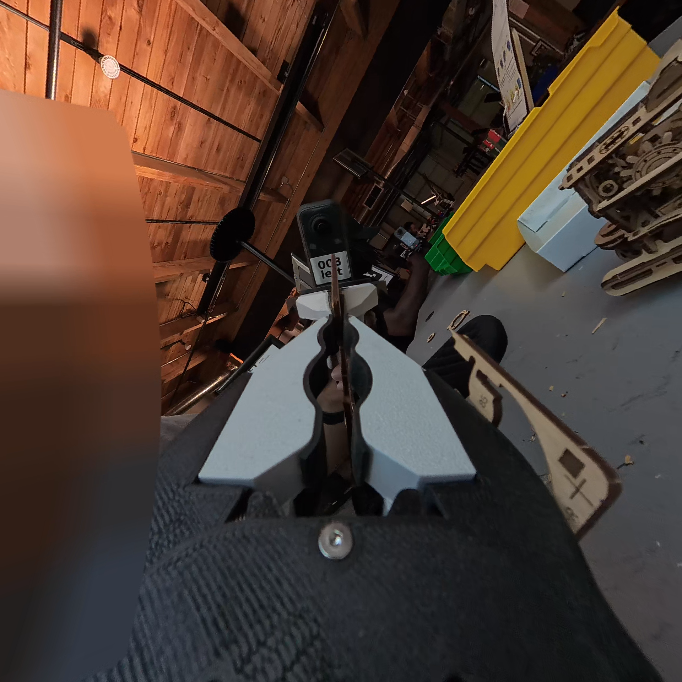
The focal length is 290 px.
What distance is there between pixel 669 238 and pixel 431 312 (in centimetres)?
59.9

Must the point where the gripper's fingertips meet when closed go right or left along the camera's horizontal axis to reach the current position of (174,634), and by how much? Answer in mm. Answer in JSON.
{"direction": "left", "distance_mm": 22}

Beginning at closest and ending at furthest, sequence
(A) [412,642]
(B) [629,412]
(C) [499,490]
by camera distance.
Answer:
(A) [412,642] < (C) [499,490] < (B) [629,412]

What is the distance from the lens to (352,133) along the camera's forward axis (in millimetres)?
4520

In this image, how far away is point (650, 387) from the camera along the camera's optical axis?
13.5cm

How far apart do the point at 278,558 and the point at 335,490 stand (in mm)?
361

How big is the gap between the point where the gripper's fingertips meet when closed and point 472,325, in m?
0.24

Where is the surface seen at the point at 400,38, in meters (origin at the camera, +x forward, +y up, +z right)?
(3.993, 4.221, 0.830)

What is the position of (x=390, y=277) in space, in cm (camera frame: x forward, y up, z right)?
(146.9, 32.4, 25.6)

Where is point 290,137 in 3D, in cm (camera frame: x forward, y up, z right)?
(451.4, 320.3, -79.3)

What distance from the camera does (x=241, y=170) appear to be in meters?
3.99

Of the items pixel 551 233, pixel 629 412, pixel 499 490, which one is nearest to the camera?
pixel 499 490

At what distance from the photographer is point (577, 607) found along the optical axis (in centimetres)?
4.6

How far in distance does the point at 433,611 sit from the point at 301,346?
0.266ft

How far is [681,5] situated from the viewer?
74.02 inches

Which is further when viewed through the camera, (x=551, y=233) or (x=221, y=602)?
(x=551, y=233)

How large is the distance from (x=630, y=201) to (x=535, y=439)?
0.484 feet

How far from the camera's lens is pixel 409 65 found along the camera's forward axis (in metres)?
4.07

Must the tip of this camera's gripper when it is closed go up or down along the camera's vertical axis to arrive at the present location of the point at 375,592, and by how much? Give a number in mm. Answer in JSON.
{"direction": "down", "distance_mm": 52}

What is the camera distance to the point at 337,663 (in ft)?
0.12

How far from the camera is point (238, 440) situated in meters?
0.07

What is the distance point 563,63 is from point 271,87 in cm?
301.5

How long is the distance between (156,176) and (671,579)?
351.0 cm

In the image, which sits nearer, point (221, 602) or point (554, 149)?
point (221, 602)

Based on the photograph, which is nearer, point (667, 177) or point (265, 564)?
point (265, 564)

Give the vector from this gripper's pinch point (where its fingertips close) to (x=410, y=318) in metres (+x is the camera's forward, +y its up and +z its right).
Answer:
(0.824, 0.064, 0.239)

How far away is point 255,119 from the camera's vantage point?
3.65 metres
